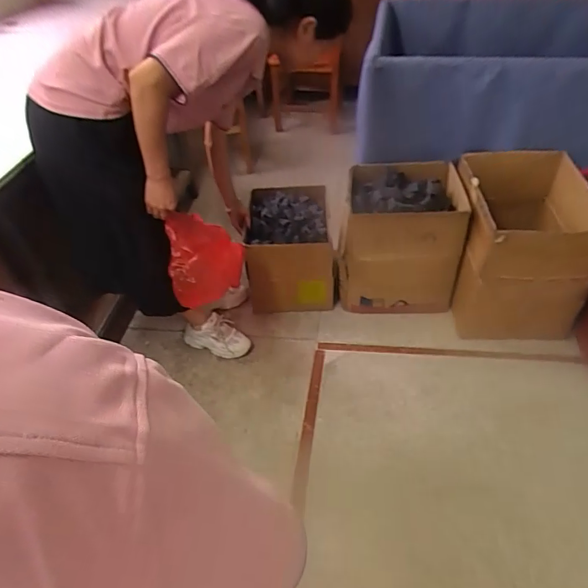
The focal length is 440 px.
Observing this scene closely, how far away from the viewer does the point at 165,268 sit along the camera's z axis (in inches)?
50.24

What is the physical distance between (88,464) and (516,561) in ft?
4.122

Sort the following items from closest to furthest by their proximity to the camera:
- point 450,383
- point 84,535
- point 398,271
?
1. point 84,535
2. point 450,383
3. point 398,271

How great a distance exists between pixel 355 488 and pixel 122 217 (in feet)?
3.253

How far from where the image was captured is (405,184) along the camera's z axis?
1626 mm

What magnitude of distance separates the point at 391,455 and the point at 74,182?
1.155 m

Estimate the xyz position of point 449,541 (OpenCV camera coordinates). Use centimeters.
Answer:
(40.2, 64.1, 112.0)

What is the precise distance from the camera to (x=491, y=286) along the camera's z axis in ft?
4.634

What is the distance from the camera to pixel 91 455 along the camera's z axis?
15.7 centimetres

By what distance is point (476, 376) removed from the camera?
55.37 inches

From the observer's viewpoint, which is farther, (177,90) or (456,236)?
(456,236)

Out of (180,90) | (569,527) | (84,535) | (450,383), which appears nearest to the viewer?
(84,535)

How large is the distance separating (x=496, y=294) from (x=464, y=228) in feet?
0.788

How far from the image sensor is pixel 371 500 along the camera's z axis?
1238 mm

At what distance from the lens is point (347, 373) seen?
1513 millimetres

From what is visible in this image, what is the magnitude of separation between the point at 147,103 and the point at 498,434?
4.216 feet

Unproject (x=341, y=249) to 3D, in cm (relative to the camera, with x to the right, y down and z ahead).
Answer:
(17.5, -16.1, 159.1)

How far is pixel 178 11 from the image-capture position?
96.5 cm

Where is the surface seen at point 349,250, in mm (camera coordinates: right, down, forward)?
(202, -156, 1582)

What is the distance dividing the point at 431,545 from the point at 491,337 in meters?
0.734

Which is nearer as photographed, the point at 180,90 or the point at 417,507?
the point at 180,90

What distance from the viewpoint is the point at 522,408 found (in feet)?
4.242

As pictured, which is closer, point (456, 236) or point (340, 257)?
point (456, 236)
